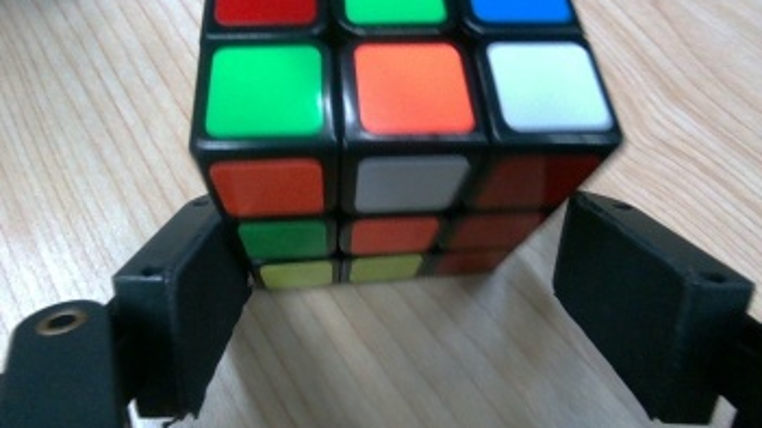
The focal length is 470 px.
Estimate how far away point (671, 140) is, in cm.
12.8
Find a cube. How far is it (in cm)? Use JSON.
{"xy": [389, 92], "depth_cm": 5.6}
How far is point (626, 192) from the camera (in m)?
0.120
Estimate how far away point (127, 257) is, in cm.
10.8
